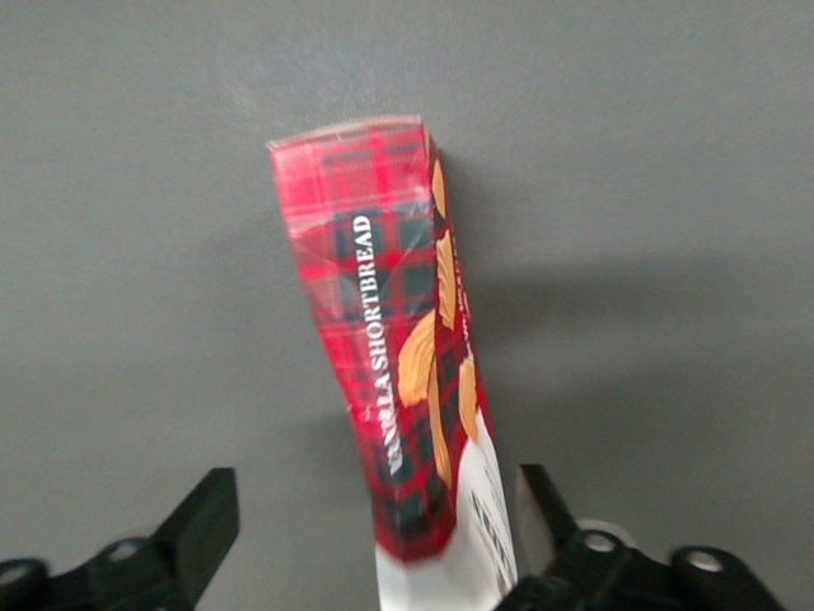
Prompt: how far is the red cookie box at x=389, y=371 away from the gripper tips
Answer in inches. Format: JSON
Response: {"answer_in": 1.9}

